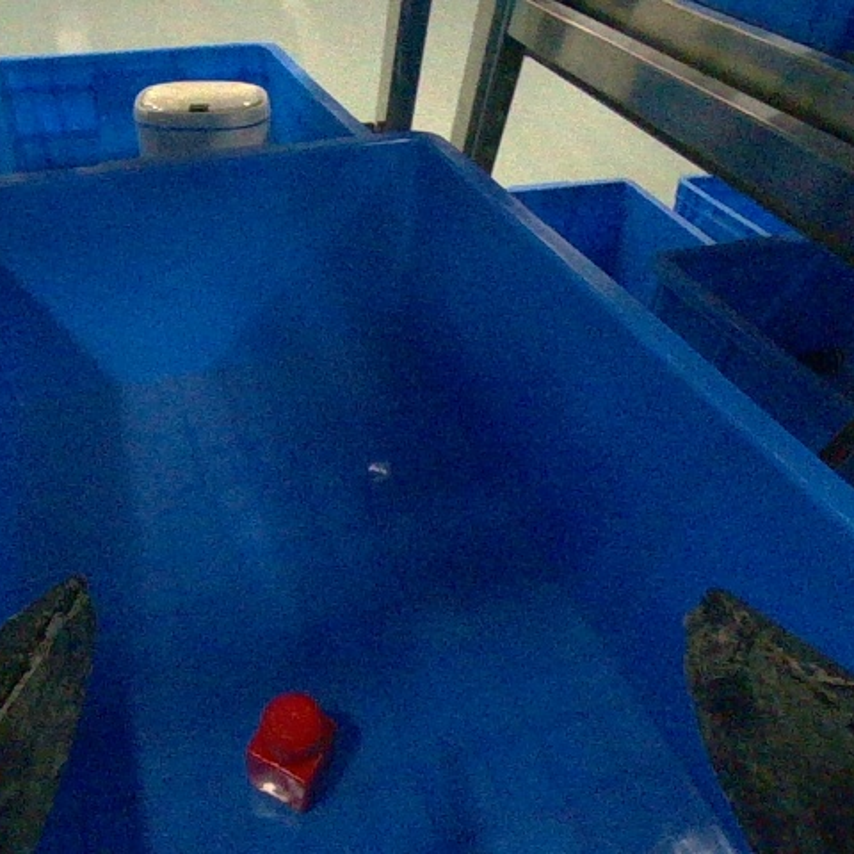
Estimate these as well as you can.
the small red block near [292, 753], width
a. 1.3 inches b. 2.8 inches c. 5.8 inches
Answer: a
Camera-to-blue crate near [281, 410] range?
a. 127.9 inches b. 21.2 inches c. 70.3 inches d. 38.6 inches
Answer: b
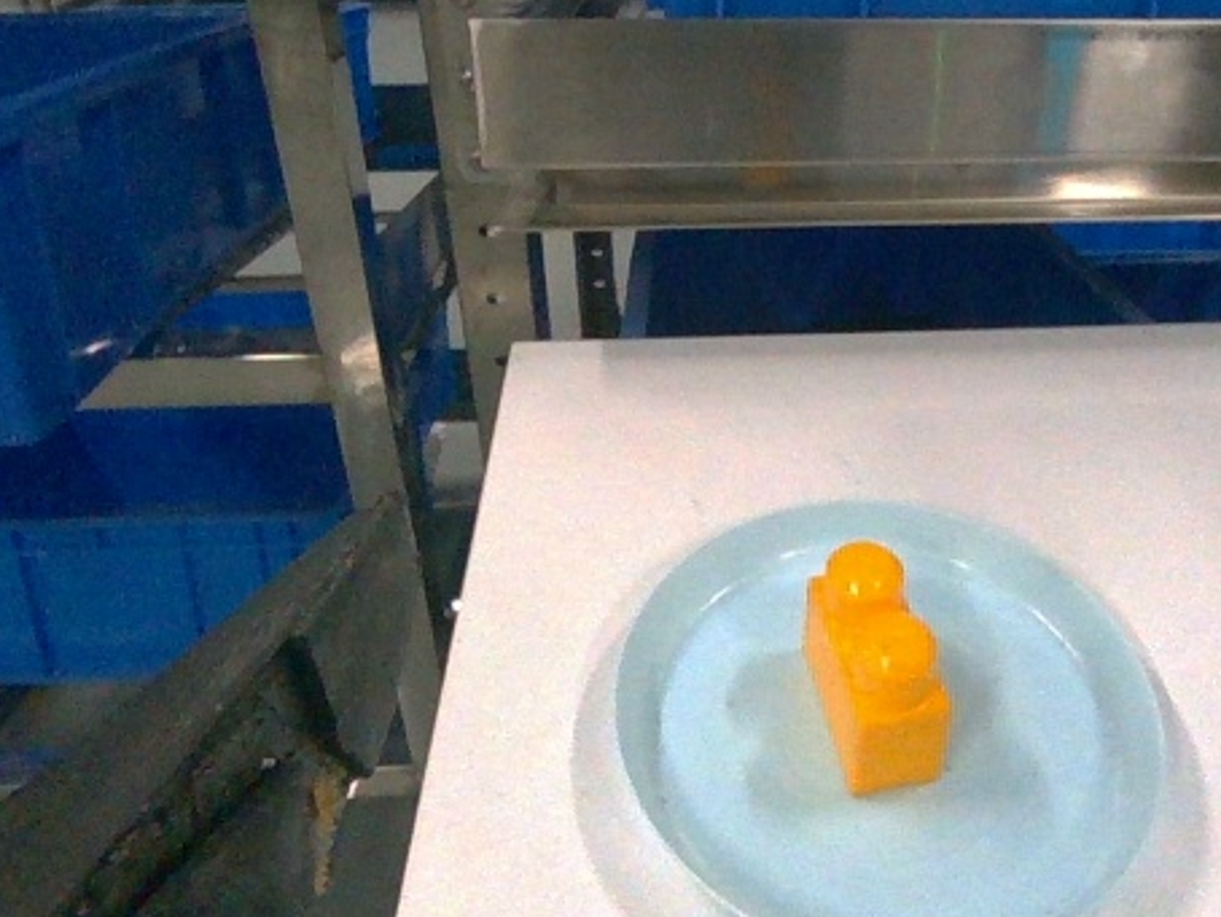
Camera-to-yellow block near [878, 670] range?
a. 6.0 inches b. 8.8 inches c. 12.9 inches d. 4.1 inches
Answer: c
